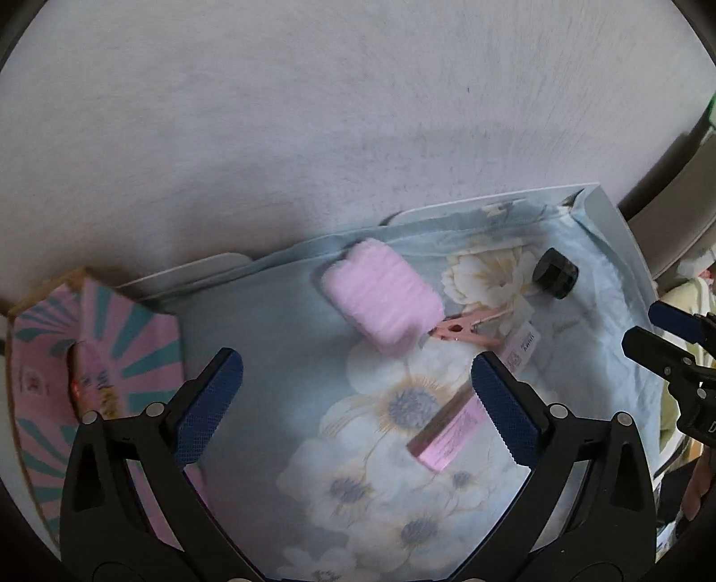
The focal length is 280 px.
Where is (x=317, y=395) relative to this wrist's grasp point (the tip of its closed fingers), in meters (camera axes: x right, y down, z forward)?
(-0.027, 0.038, 0.047)

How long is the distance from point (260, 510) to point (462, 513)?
14.5 centimetres

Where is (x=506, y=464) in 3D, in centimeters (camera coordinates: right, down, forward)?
(11.0, 13.0, 15.1)

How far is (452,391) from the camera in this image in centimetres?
17.7

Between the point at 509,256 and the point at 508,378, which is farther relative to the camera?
the point at 509,256

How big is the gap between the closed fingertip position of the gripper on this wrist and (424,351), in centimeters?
7.5

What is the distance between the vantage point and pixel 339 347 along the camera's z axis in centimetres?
19.0

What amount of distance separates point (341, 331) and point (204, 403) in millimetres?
127

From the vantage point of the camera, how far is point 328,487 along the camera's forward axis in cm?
15.2

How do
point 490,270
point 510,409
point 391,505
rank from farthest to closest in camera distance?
point 490,270
point 391,505
point 510,409

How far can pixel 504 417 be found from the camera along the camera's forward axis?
0.07m

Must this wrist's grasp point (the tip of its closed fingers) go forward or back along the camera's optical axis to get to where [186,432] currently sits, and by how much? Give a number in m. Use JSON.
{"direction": "back", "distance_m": 0.071}

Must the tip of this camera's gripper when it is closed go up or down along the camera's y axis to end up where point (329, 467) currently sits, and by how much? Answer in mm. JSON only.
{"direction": "down", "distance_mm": 86}

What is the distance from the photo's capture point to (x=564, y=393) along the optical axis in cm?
16.7

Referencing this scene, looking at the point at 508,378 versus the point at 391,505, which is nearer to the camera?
the point at 508,378

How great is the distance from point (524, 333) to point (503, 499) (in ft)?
0.44

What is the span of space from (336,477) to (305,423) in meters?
0.04

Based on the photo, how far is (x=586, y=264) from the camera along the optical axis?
215 millimetres

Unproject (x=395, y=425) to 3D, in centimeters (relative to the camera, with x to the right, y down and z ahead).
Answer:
(2.6, 9.2, 16.9)

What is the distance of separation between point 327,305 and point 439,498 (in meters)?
0.17

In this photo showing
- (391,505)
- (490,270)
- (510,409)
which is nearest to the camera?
(510,409)

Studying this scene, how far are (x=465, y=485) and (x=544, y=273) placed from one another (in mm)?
179

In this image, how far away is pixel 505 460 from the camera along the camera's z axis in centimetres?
15.2

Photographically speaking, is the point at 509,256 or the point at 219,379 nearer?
the point at 219,379

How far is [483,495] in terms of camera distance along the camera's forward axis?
0.467ft

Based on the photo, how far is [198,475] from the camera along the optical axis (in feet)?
0.48

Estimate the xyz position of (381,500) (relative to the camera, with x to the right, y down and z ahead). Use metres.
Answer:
(0.016, 0.145, 0.147)
